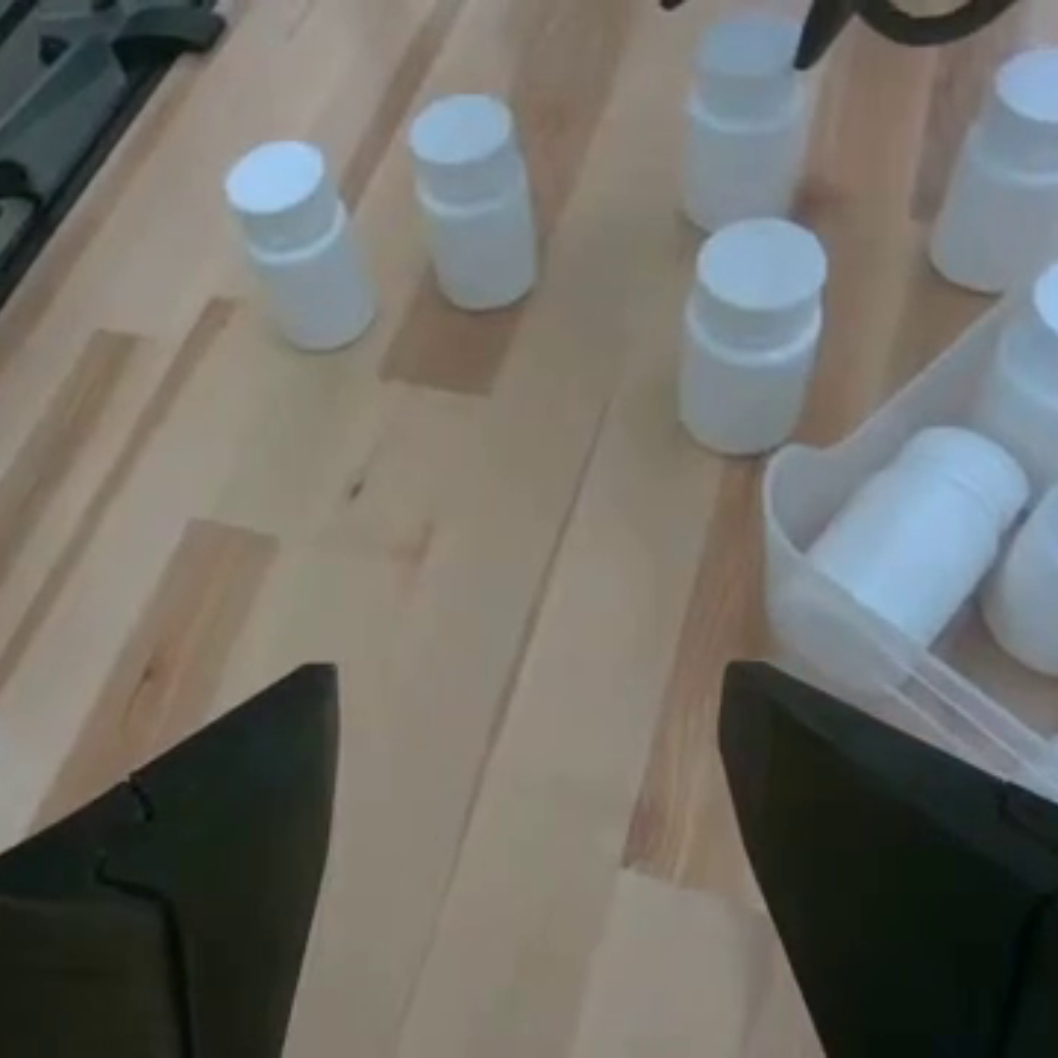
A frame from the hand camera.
Would the white cap near x=283, y=201 go between two walls 0.06m apart? Yes
